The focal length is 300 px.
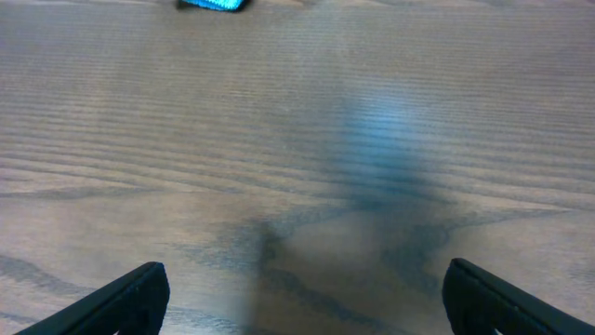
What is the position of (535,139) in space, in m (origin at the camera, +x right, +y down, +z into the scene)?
(0.156, -0.019, 0.197)

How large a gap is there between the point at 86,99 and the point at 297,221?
0.636ft

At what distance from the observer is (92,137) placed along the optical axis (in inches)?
8.57

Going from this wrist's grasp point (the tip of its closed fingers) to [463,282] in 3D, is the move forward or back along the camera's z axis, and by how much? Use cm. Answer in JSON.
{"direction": "back", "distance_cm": 1.9}

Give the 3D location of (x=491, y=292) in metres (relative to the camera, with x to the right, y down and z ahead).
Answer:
(0.044, 0.028, 0.068)

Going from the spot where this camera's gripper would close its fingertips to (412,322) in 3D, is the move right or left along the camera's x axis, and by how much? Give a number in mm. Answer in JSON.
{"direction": "right", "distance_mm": 59}

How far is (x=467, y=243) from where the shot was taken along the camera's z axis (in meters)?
0.171

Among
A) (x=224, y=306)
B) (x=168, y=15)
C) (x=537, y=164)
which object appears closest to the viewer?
(x=224, y=306)

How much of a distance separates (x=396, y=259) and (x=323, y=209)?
0.050 m

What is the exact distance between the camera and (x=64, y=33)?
0.269 m

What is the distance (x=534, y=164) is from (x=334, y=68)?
0.491 ft

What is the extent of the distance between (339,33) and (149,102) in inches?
6.37

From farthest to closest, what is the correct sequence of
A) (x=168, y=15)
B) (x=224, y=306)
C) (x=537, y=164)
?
1. (x=168, y=15)
2. (x=537, y=164)
3. (x=224, y=306)

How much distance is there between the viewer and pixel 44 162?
0.692 ft

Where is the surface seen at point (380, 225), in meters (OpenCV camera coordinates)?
(0.047, 0.034, 0.178)

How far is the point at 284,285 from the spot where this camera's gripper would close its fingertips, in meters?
0.079

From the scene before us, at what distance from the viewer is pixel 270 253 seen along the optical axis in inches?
6.88

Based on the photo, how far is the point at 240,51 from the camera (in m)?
0.247

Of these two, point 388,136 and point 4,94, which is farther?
point 4,94

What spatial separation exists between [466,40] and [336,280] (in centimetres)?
21.2

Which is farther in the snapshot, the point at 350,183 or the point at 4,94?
the point at 4,94

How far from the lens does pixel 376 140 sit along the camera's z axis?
20.3 cm

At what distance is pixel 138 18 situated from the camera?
0.896 ft

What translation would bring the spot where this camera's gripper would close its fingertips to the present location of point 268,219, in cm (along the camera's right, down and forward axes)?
(-1.9, -0.3, 8.9)

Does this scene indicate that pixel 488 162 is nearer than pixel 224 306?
No

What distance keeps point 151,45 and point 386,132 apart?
209 millimetres

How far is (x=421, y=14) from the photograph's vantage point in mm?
254
